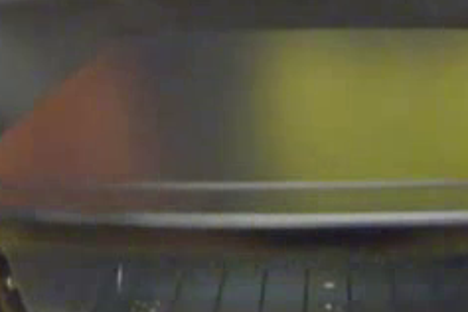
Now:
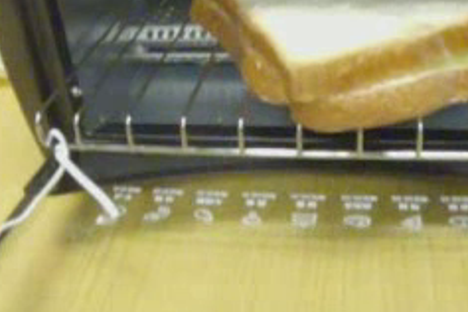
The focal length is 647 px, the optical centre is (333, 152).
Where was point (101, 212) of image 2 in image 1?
out of view
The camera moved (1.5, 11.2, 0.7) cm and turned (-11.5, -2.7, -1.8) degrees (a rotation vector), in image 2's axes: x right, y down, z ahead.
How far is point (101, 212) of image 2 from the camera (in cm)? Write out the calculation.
In image 1: out of view, so can't triangulate
Depth by eye ~ 28.9 cm
